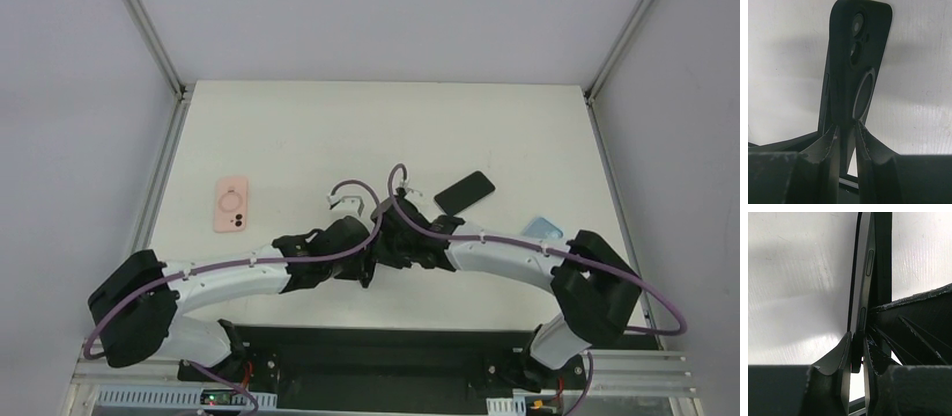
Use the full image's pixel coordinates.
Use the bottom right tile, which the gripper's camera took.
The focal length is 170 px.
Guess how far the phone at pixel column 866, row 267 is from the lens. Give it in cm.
12.5
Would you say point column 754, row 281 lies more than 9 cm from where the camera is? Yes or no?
Yes.
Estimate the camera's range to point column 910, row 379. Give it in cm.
3.2
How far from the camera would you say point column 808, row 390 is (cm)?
3.2
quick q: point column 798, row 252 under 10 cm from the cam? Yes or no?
No.
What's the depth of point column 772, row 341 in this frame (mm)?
183
